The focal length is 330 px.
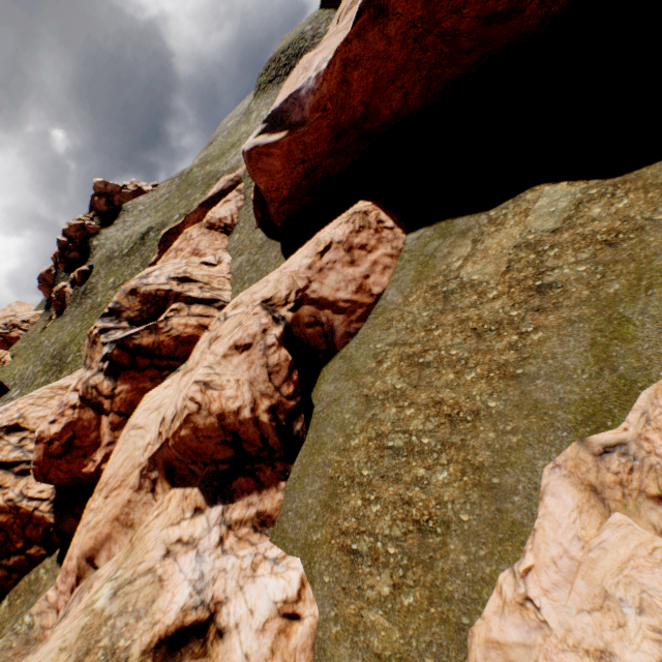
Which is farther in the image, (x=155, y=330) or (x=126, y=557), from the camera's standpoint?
(x=155, y=330)

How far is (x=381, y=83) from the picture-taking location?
1788 centimetres

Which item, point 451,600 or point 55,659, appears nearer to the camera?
point 451,600

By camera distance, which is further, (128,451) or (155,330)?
(155,330)

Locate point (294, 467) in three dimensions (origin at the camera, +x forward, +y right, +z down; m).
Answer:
(11.97, -1.33, 4.92)

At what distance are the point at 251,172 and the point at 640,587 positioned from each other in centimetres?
2456

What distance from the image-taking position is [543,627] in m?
5.99

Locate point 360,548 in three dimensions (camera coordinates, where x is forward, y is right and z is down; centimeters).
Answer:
(923, 82, 607)

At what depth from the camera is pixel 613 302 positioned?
28.3ft

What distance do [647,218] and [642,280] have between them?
2071mm

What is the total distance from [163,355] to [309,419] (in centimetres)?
1306

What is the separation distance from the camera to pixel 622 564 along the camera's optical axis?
5.24 m

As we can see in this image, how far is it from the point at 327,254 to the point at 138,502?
44.6 feet

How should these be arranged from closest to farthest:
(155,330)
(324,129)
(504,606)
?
(504,606) < (324,129) < (155,330)

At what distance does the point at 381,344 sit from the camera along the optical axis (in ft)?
42.7

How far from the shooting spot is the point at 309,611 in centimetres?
902

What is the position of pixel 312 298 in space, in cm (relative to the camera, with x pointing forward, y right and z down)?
(1470, -80, -145)

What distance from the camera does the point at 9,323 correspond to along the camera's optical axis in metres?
65.6

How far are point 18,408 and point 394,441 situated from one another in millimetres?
31006

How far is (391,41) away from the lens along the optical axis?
1616 centimetres

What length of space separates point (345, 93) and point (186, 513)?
21134 mm

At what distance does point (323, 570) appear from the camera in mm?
9500

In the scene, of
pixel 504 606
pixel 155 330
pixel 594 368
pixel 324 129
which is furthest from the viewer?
pixel 155 330
